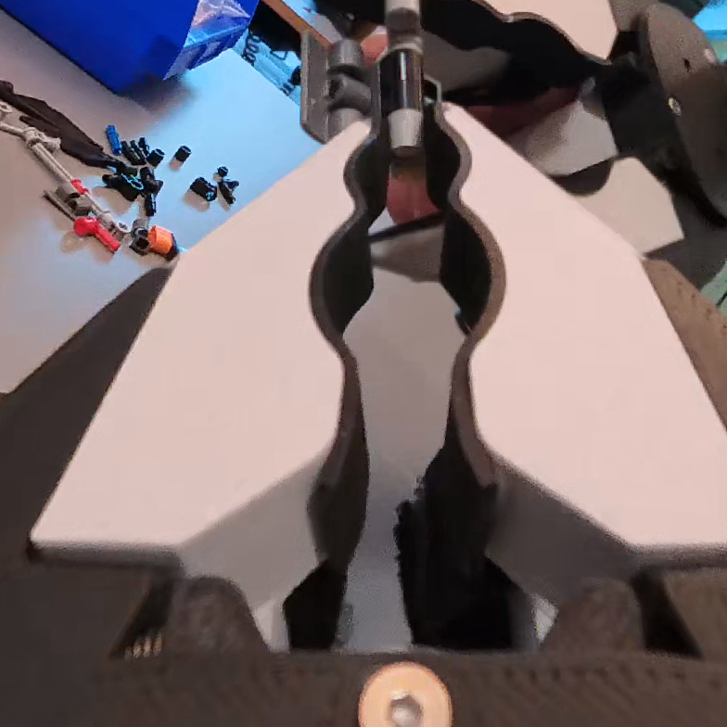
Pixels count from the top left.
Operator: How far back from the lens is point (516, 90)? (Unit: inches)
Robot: 8.2
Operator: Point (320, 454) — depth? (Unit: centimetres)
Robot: 7.5
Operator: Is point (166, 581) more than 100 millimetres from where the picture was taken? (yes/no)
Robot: no
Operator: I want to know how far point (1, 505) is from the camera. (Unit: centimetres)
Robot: 7.3
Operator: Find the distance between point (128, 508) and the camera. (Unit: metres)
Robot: 0.072
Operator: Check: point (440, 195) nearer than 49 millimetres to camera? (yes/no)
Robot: no
